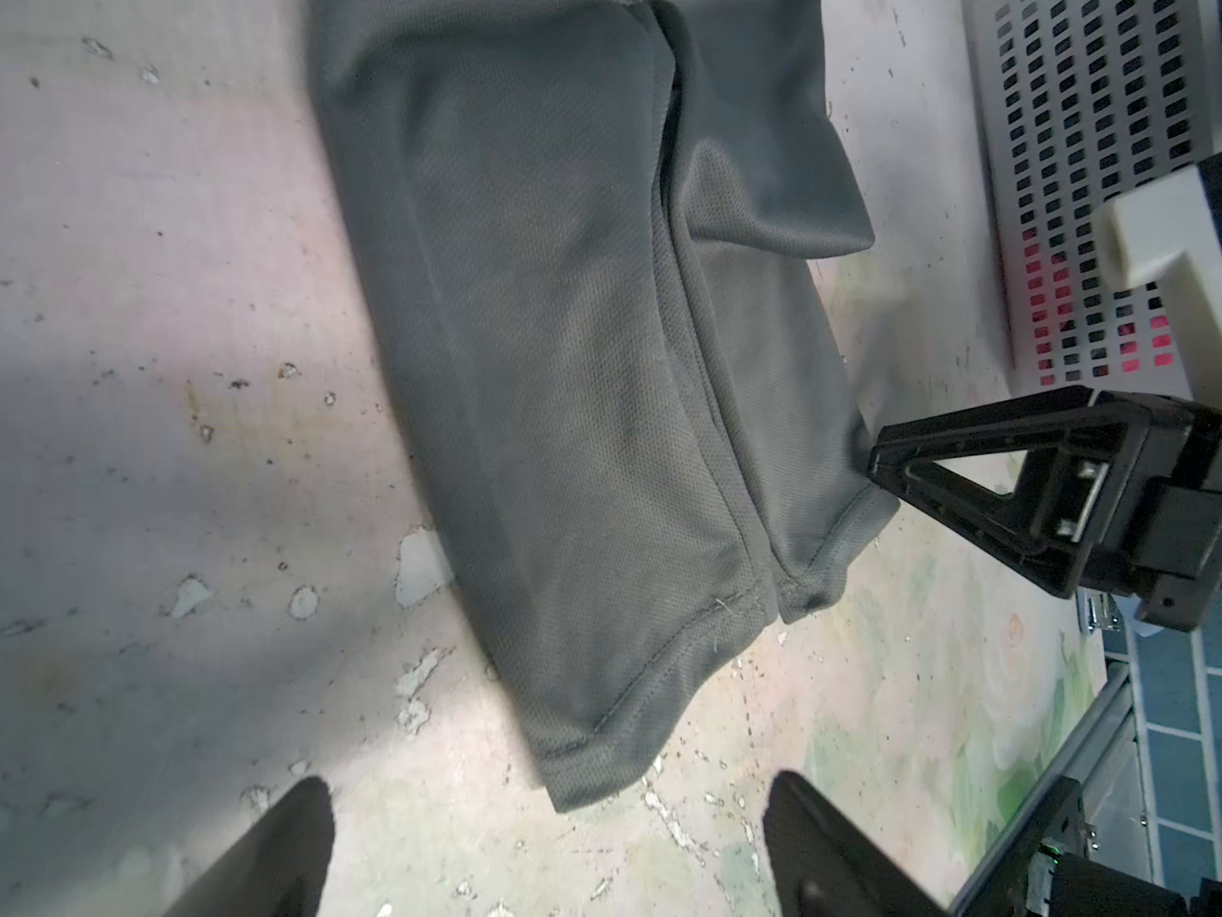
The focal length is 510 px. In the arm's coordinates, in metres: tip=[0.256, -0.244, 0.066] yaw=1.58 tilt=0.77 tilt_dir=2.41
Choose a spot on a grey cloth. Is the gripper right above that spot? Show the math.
Grey cloth: at (592, 166)
Where the gripper would land: (428, 712)
Error right in the picture ≈ 0.039 m
Error up in the picture ≈ 0.148 m
Picture right, in the arm's axes = (cos(yaw), sin(yaw)) = (cos(1.58), sin(1.58)) = (-0.009, 1.000)
Picture up, in the arm's axes = (-sin(yaw), cos(yaw)) = (-1.000, -0.009)
Move = error right × picture right + error up × picture up = 0.039 × (-0.009, 1.000) + 0.148 × (-1.000, -0.009) = (-0.148, 0.038) m
Target = tip + move = (0.256, -0.244) + (-0.148, 0.038) = (0.108, -0.206) m
Distance to move = √((-0.148)² + 0.038²) = 0.153 m
Lined up (within 0.02 m)? 0.153 ≥ 0.02, so no
